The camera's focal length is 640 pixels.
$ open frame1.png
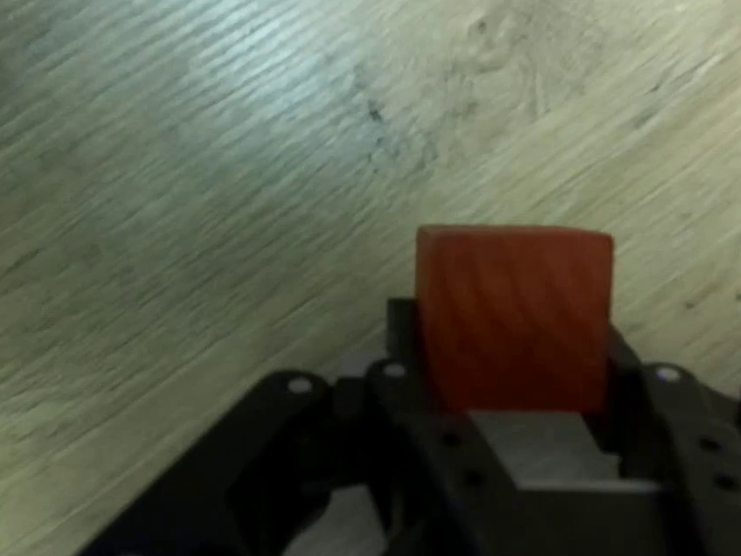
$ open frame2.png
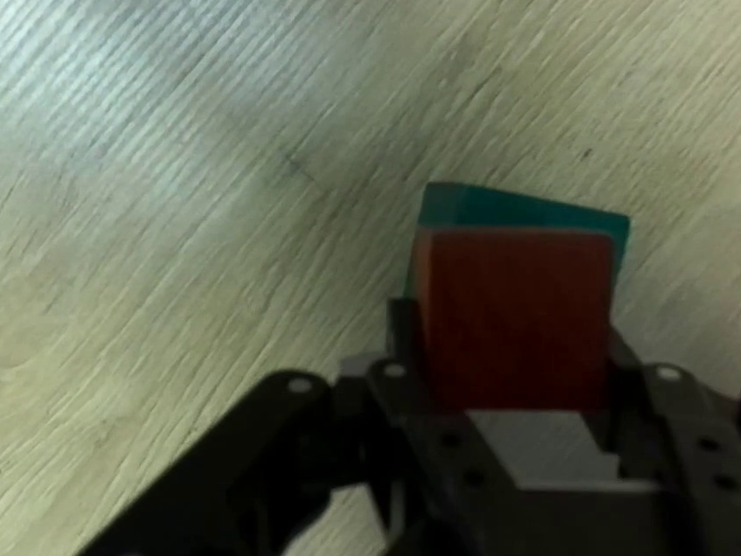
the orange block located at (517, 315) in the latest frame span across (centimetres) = 4.1
